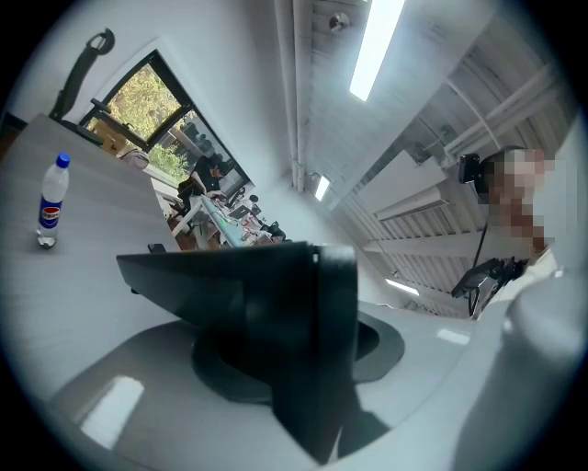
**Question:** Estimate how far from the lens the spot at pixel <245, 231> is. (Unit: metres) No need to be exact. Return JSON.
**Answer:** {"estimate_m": 1.9}

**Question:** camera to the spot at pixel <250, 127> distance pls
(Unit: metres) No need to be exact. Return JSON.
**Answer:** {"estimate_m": 2.1}

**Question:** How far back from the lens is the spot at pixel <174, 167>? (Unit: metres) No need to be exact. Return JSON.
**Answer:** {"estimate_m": 1.8}

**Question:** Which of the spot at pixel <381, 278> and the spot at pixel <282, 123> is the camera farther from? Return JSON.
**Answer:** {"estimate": "spot at pixel <381, 278>"}

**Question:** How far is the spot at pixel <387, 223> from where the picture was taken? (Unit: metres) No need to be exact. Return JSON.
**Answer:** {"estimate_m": 2.8}

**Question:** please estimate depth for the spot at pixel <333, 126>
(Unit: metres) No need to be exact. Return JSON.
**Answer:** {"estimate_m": 2.0}

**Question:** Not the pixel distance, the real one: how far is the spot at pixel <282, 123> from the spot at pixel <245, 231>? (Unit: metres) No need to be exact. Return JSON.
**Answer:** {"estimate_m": 2.4}

